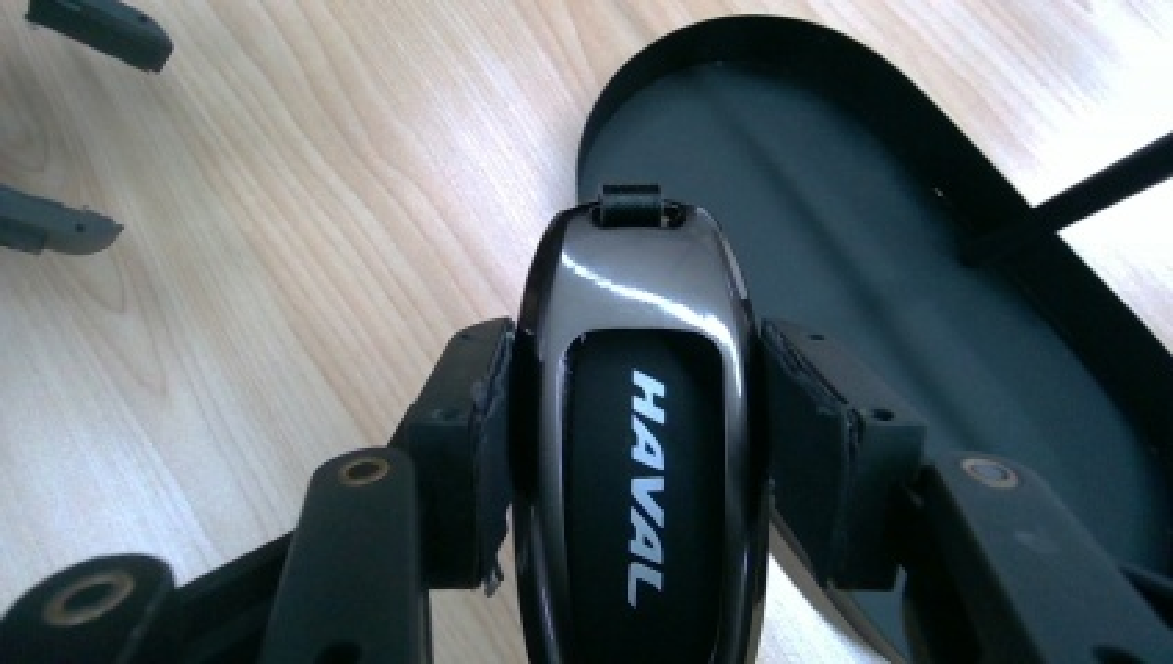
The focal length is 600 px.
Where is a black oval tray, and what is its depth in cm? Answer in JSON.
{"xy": [759, 117], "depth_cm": 27.3}
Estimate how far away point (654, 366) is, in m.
0.082
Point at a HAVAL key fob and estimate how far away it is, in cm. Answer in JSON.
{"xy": [640, 529], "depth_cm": 8.1}
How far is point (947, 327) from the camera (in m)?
0.252
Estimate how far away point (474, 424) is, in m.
0.069
